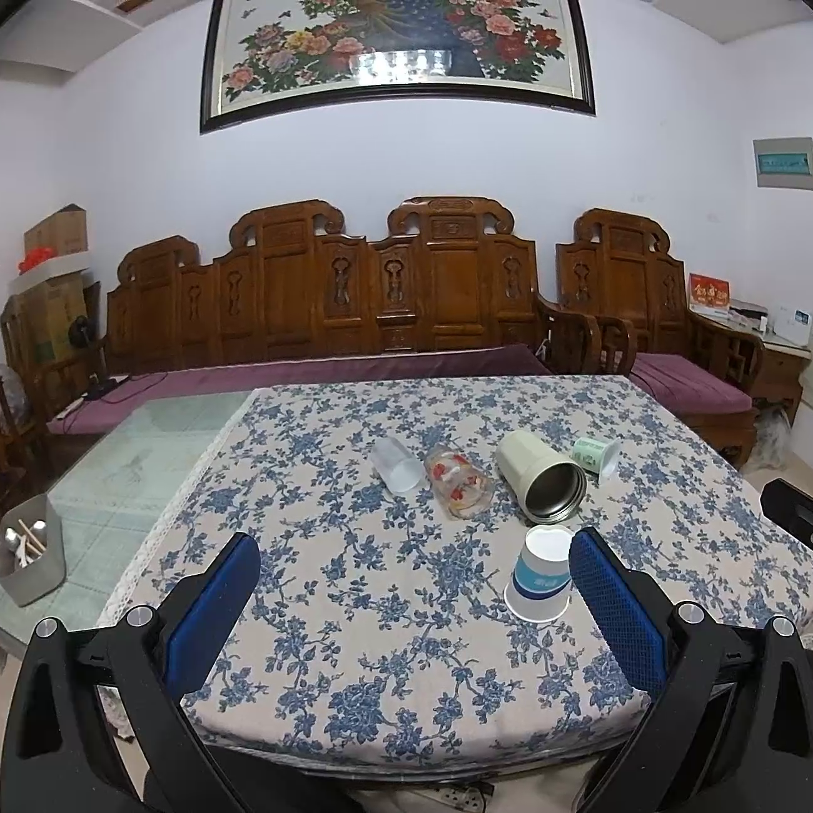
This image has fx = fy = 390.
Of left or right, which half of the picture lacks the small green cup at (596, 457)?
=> Left.
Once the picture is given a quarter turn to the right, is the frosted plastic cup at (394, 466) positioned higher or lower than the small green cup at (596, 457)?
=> Higher.
